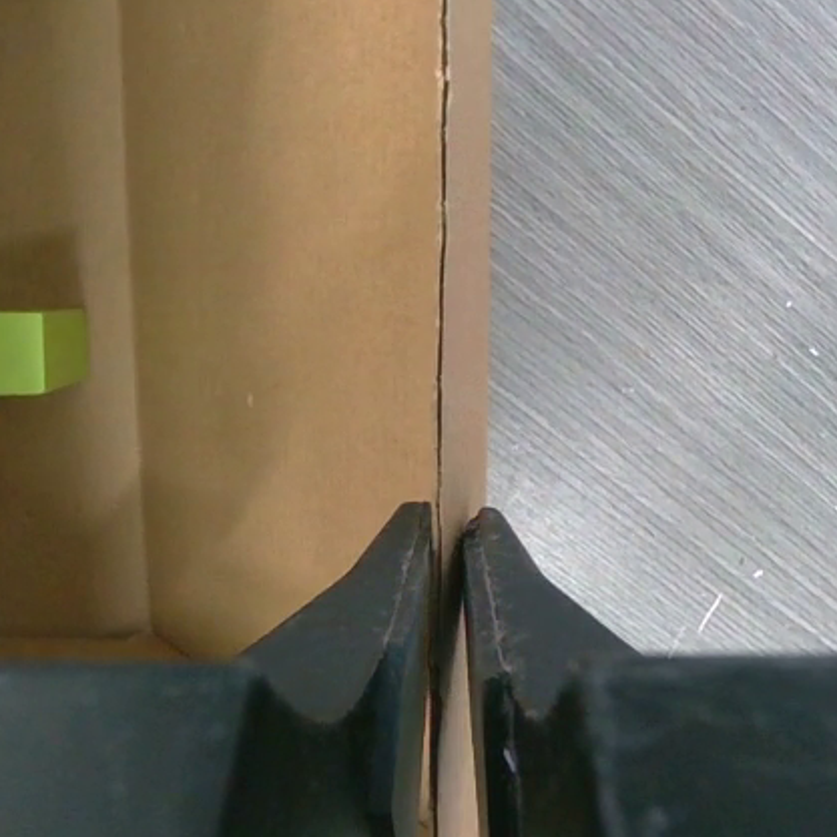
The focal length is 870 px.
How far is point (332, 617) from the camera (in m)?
0.093
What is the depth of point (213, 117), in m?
0.232
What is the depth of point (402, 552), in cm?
11.7
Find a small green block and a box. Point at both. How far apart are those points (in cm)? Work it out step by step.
Small green block: at (19, 346), depth ≈ 26.9 cm
Box: at (137, 125), depth ≈ 26.3 cm
Gap in the image plane ≈ 7.7 cm
Depth gap = 26.9 − 26.3 = 0.6 cm
Total distance = √(gap in the image plane² + depth gap²) = √(7.7² + 0.6²) = 7.7 cm
